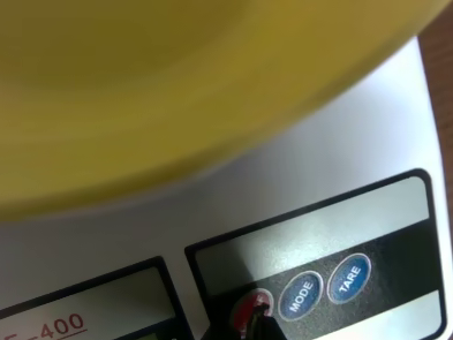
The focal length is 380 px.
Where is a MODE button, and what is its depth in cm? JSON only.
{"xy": [300, 295], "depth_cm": 10.1}
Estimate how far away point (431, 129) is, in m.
0.099
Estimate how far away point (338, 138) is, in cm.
9.4
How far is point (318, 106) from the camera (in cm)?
9.0
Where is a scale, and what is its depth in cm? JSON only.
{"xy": [359, 150], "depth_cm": 9.6}
